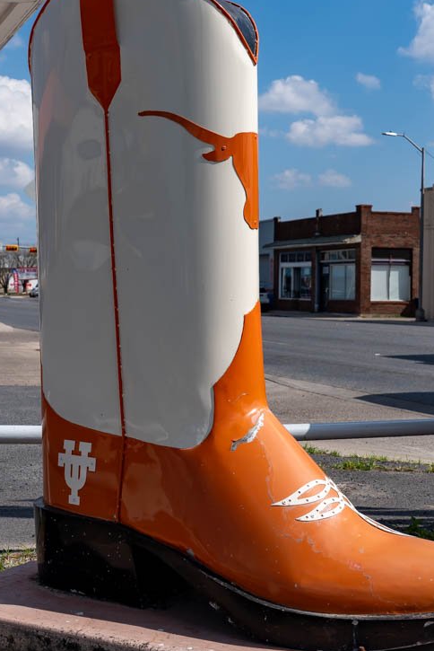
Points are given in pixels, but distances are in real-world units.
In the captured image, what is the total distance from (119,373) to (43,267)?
0.36 metres

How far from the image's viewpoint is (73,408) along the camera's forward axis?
2101 millimetres

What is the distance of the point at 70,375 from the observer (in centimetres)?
211

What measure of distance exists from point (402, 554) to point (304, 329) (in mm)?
23182

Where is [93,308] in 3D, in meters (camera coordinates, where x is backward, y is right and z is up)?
(-2.04, -0.29, 0.04)

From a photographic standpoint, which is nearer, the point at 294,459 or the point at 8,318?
the point at 294,459

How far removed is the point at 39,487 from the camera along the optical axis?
173 inches

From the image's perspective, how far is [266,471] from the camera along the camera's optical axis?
1883 millimetres

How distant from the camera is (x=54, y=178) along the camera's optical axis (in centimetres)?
208

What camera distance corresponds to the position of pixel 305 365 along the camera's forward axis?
13.2 m

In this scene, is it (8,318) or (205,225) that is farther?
(8,318)

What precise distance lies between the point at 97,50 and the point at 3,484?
2994 mm

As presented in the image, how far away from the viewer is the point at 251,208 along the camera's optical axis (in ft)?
6.54

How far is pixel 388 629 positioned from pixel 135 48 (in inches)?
52.7

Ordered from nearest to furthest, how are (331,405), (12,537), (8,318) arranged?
(12,537)
(331,405)
(8,318)

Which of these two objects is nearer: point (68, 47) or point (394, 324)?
point (68, 47)

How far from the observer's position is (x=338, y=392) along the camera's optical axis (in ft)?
32.6

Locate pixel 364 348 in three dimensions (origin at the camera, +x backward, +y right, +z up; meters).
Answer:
(-17.07, 2.89, -0.46)

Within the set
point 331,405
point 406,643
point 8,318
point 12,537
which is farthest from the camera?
point 8,318

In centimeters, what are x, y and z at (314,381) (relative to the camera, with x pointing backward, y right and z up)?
(-1124, 125, -71)

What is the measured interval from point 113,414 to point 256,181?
2.06 feet

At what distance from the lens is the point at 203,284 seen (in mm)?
1933

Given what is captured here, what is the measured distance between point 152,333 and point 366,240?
1602 inches
